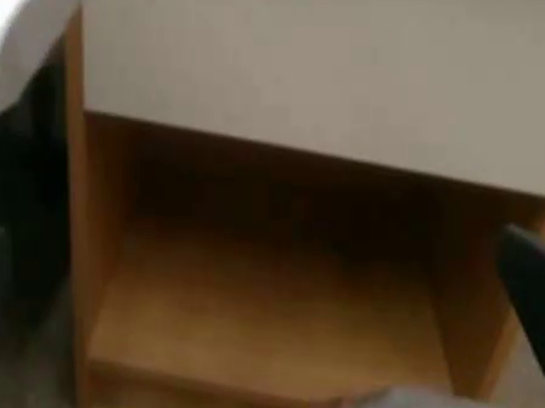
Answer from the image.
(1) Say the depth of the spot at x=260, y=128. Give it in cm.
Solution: about 45.9 cm
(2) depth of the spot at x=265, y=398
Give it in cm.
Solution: about 59.1 cm
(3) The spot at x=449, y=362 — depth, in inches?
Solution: about 25.7 in
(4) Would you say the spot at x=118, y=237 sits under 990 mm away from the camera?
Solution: yes
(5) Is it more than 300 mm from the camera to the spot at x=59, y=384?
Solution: yes
